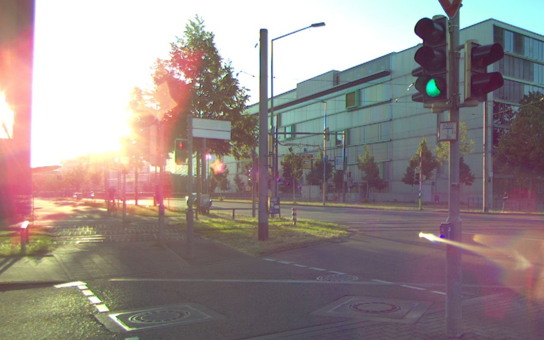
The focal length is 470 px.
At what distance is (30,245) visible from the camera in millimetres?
13084

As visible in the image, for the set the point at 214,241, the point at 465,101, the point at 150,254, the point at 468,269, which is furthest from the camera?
the point at 214,241

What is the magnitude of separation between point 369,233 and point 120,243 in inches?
306

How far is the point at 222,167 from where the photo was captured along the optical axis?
238ft

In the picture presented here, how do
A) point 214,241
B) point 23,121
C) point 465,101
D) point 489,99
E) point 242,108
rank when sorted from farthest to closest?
1. point 489,99
2. point 242,108
3. point 23,121
4. point 214,241
5. point 465,101

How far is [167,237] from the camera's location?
15.2 m

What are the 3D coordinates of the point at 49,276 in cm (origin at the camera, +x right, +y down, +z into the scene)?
(-410, 192, 913)

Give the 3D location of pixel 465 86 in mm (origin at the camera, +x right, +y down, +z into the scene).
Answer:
(1899, -790, 4454)

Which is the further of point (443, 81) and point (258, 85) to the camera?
point (258, 85)

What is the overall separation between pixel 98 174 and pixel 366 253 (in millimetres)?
73811

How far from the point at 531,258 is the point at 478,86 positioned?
6.76 m

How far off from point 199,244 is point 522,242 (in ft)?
30.1

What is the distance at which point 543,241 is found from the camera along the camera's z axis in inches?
502

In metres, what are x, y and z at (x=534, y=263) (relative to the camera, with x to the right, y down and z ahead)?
(5.35, 1.82, 8.96)

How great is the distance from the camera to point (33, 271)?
30.8ft

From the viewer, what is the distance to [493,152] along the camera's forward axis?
55.0 m

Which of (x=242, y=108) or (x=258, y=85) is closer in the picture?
(x=258, y=85)

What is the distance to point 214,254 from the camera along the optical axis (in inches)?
478

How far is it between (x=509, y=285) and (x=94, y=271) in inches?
306

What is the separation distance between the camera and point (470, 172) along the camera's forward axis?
206 feet

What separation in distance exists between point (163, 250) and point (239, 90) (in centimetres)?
2402

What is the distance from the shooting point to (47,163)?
7318cm
